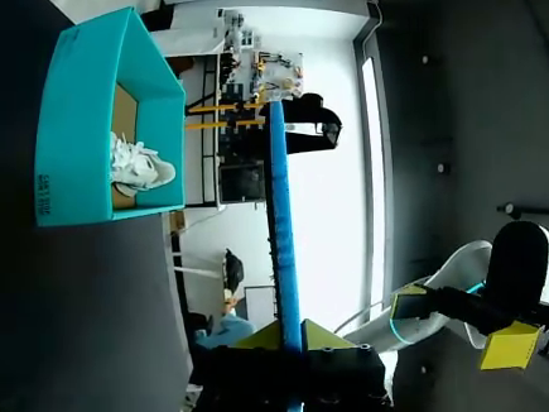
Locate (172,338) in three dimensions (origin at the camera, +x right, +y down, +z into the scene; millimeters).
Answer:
(-353, 436, 773)

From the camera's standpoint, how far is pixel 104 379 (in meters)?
0.336

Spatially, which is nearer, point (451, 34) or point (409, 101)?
point (451, 34)

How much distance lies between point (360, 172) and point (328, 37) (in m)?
2.027

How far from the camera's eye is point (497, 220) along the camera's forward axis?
1.885 m

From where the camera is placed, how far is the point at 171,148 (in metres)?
0.614

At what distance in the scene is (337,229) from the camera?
3292 mm

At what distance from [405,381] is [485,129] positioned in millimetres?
3575

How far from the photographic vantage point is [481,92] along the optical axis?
1911 millimetres

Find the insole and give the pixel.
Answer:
[280,206]

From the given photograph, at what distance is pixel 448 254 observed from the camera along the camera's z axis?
8.735 ft

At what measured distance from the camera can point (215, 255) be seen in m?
3.109

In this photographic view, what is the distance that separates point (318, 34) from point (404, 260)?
325.9 cm

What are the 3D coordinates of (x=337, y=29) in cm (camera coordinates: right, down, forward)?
(80.1, -242.2, 299.4)

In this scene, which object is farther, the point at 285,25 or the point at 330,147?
the point at 285,25

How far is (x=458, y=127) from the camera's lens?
2.360m

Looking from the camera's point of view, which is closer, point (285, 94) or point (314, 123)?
point (314, 123)

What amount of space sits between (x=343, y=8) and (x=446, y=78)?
4.974 ft
